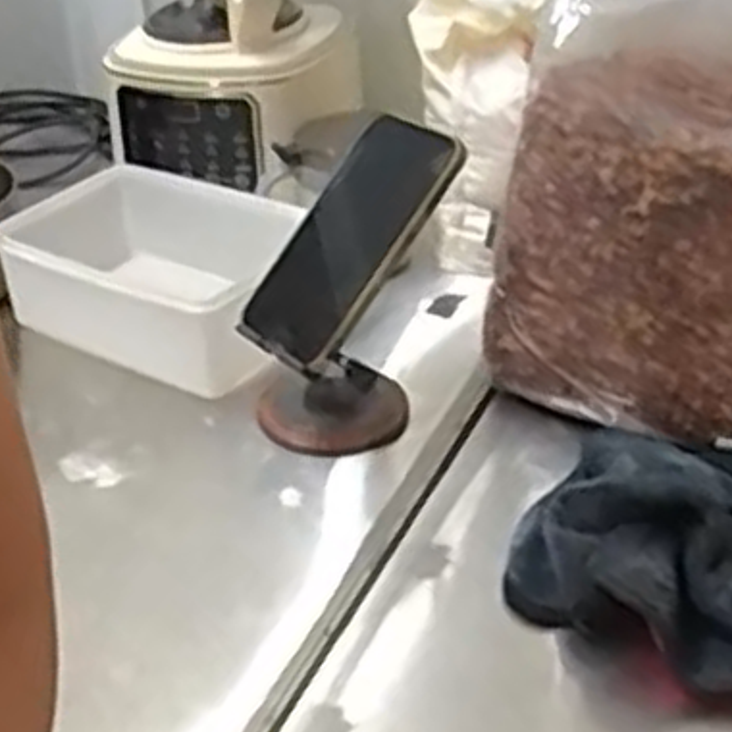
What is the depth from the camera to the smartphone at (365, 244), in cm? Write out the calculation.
Edge pixels: (430, 128), (276, 358)
Real size parallel to the image plane ≈ 16.5 cm
Apparent size = √((430 − 276)² + (358 − 128)²) = 277 px
Focal length ≈ 1250 px
Depth = focal length × real size / apparent size = 1250 × 16.5 / 277 = 74.5 cm
